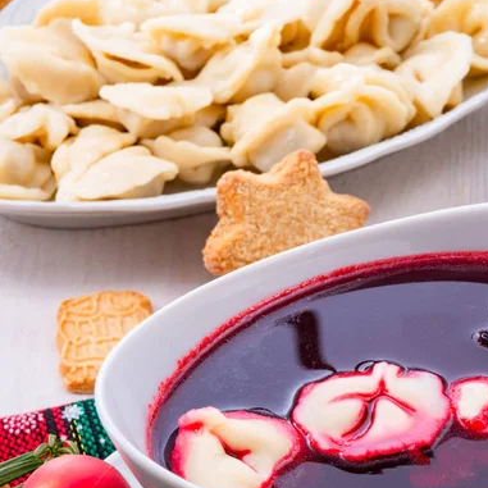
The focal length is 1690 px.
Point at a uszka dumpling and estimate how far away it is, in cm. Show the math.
Location: (121, 177)
Edges: (58, 192), (176, 165)
Size in the image = √((176 − 58)² + (192 − 165)²) = 121 px
Real size ≈ 4.3 cm
Depth = focal length × real size ÷ size in the image = 1690 × 4.3 ÷ 121 = 60.1 cm
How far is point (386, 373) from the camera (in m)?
0.435
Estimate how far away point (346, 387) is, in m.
0.431
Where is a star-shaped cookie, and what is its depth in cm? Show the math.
Location: (276, 213)
Edges: (205, 244), (359, 199)
Size in the image = √((359 − 205)² + (244 − 199)²) = 160 px
Real size ≈ 5.4 cm
Depth = focal length × real size ÷ size in the image = 1690 × 5.4 ÷ 160 = 57.0 cm
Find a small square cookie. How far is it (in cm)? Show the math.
Location: (94, 333)
Edges: (62, 378), (127, 291)
Size in the image = √((127 − 62)² + (378 − 291)²) = 109 px
Real size ≈ 3.6 cm
Depth = focal length × real size ÷ size in the image = 1690 × 3.6 ÷ 109 = 55.8 cm
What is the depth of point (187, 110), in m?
0.620
